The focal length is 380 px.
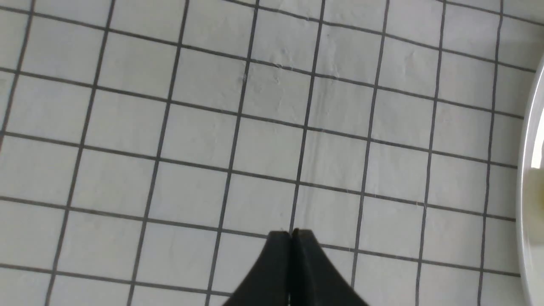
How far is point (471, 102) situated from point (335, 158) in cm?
11.7

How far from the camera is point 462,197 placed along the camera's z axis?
0.285 metres

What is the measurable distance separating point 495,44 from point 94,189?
0.314m

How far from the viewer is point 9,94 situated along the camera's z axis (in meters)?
0.246

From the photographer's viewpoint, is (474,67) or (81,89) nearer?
(81,89)

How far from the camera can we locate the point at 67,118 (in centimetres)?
25.0

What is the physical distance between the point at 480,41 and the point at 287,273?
0.289 metres

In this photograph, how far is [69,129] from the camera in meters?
0.249

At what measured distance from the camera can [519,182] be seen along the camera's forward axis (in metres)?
0.281

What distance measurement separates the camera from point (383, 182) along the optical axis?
277 mm

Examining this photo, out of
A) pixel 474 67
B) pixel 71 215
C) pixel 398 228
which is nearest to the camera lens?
pixel 71 215

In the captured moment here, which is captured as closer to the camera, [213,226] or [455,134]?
[213,226]

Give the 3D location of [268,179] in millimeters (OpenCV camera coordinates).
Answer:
(-4, 15, 266)

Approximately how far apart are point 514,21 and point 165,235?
0.313 metres

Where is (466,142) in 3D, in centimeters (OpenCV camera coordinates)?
(14.4, -1.1, 29.0)

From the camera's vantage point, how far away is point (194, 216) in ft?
0.840

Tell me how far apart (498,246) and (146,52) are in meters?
0.288

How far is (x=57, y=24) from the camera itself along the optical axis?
254mm

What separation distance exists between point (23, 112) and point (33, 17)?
64mm

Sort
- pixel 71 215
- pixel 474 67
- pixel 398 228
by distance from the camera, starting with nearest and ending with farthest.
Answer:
pixel 71 215 < pixel 398 228 < pixel 474 67

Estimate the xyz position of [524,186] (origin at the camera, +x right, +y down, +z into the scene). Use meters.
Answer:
(0.184, 0.021, 0.283)

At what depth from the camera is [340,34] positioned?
0.932 feet
